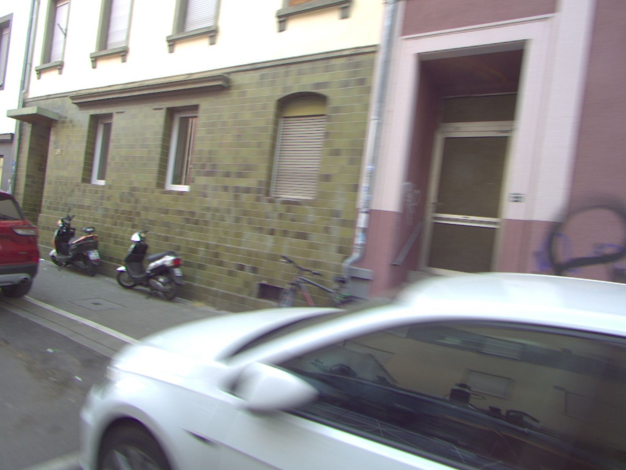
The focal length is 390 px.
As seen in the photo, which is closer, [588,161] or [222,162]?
[588,161]

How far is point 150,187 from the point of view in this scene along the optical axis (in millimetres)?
7810

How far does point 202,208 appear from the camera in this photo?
277 inches

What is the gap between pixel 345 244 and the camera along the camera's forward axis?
18.2 ft

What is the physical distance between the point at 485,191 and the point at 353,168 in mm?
2047

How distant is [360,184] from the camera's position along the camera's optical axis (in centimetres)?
554

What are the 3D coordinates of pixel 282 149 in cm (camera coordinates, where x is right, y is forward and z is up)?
(-52, 658, 139)

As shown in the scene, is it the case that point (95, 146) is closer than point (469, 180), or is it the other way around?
point (469, 180)

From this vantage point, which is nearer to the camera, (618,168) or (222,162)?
(618,168)

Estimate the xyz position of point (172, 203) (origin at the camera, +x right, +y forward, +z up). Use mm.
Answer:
(-2707, 7421, 582)

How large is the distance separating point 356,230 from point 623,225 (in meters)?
2.93

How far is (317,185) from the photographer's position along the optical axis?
6019 millimetres

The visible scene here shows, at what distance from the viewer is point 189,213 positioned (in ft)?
23.6

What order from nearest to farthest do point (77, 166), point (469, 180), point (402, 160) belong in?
1. point (402, 160)
2. point (469, 180)
3. point (77, 166)

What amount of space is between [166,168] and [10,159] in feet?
21.3

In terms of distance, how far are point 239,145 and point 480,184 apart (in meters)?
3.95

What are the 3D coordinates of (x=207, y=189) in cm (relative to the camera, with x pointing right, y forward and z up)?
(-193, 703, 79)

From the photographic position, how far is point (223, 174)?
269 inches

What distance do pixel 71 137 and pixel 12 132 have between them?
10.5 feet

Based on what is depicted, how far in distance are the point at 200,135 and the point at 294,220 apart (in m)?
2.64

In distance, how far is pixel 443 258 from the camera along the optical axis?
6210 mm

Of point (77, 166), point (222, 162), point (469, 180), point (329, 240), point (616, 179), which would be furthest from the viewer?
point (77, 166)

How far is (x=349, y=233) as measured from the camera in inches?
218
